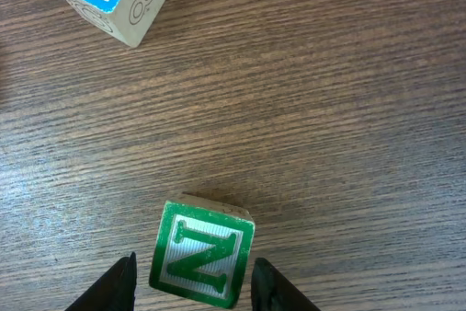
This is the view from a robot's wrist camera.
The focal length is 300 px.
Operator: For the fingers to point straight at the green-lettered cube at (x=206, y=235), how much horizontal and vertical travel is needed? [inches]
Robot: Right: 0.2 inches, up: 0.4 inches
